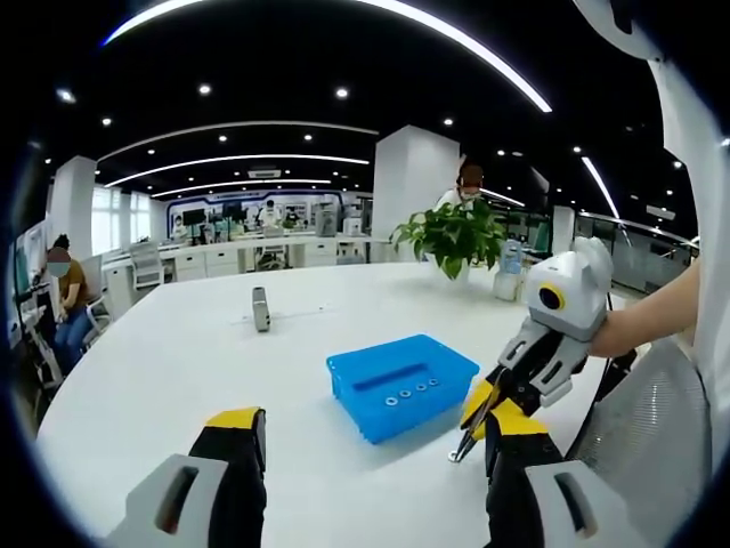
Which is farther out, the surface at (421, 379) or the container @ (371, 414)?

the surface at (421, 379)

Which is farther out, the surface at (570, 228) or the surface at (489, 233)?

the surface at (570, 228)

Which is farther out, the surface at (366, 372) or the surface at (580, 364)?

the surface at (366, 372)

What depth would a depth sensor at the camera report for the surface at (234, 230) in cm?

448.6 centimetres

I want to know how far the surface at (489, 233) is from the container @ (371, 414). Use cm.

67.2 centimetres

